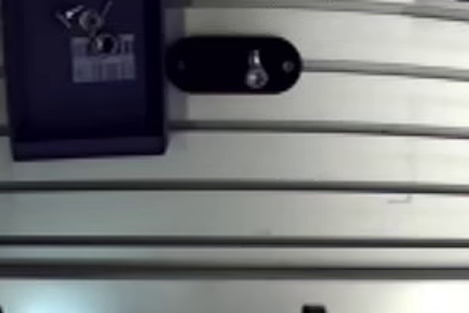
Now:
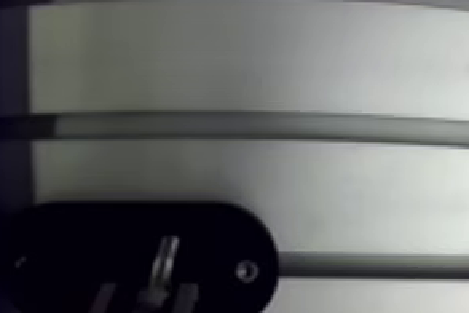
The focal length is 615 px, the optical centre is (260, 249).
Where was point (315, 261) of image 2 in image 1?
[317, 64]
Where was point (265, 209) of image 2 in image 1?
[294, 40]
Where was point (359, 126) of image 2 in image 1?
[336, 4]
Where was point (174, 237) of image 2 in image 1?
[256, 49]
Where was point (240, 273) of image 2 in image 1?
[284, 67]
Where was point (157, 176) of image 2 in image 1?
[245, 24]
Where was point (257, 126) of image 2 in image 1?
[290, 3]
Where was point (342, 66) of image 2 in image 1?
out of view
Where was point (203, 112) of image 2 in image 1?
out of view
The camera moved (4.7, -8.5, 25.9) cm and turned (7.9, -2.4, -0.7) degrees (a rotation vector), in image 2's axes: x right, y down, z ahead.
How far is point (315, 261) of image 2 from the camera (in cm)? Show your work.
Match in image 1: (317, 64)
Lens distortion: too large to triangulate
Depth: about 22.9 cm
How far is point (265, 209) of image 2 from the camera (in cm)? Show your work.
Match in image 1: (294, 40)
Lens distortion: too large to triangulate
Depth: about 21.8 cm
